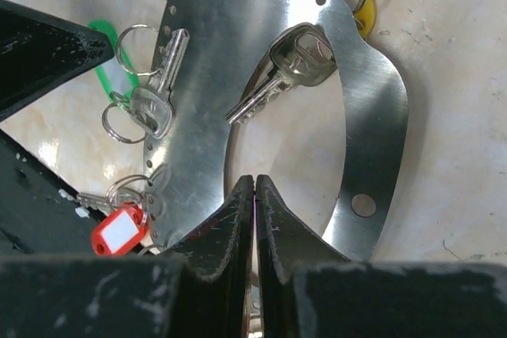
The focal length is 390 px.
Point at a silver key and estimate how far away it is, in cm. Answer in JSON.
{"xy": [300, 54], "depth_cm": 14.5}
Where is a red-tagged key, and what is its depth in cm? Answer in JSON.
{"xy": [122, 229], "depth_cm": 21.0}
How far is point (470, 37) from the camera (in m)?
0.123
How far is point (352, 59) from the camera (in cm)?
13.5
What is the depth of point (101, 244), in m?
0.220
